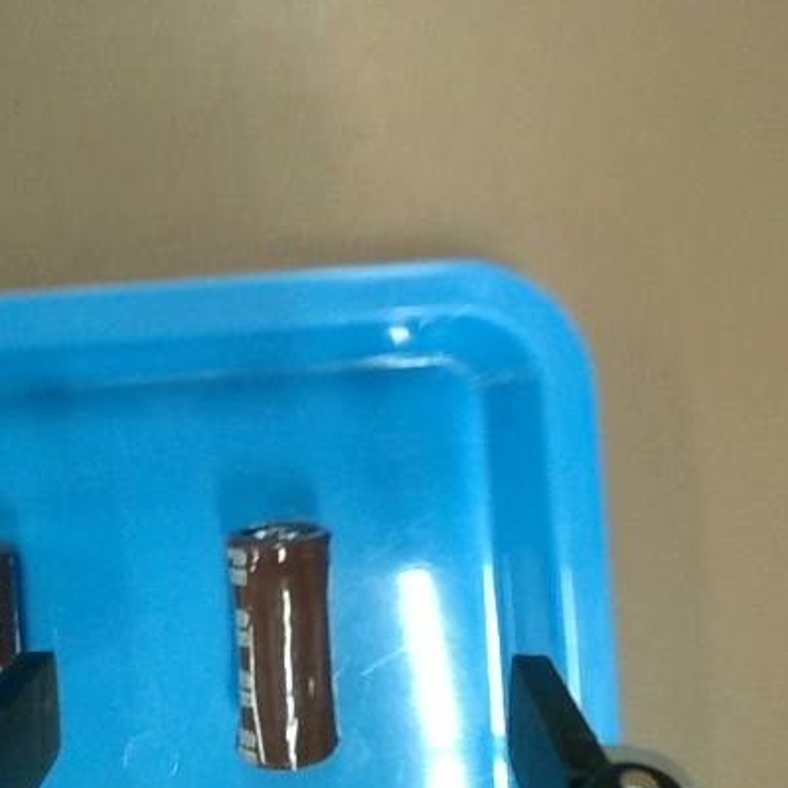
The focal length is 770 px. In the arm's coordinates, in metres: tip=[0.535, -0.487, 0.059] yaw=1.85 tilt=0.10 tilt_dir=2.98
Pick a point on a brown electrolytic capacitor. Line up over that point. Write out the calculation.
Brown electrolytic capacitor: at (285, 646)
Where the gripper would land: (287, 648)
Error right in the image ≈ -0.001 m
Error up in the image ≈ 0.000 m
Image right, in the arm's axes = (cos(yaw), sin(yaw)) = (cos(1.85), sin(1.85)) = (-0.276, 0.961)
Image up, in the arm's axes = (-sin(yaw), cos(yaw)) = (-0.961, -0.276)
Move = error right × image right + error up × image up = -0.001 × (-0.276, 0.961) + 0.000 × (-0.961, -0.276) = (0.000, -0.001) m
Target = tip + move = (0.535, -0.487) + (0.000, -0.001) = (0.535, -0.488) m
Distance to move = √(0.000² + (-0.001)²) = 0.001 m
Lined up before moving (within 0.02 m)? 0.001 < 0.02, so yes
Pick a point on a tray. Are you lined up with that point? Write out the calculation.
Tray: at (190, 311)
Where the gripper would land: (287, 648)
Error right in the image ≈ -0.023 m
Error up in the image ≈ 0.088 m
Image right, in the arm's axes = (cos(yaw), sin(yaw)) = (cos(1.85), sin(1.85)) = (-0.276, 0.961)
Image up, in the arm's axes = (-sin(yaw), cos(yaw)) = (-0.961, -0.276)
Move = error right × image right + error up × image up = -0.023 × (-0.276, 0.961) + 0.088 × (-0.961, -0.276) = (-0.078, -0.046) m
Target = tip + move = (0.535, -0.487) + (-0.078, -0.046) = (0.457, -0.533) m
Distance to move = √((-0.078)² + (-0.046)²) = 0.091 m
Lined up (within 0.02 m)? 0.091 ≥ 0.02, so no
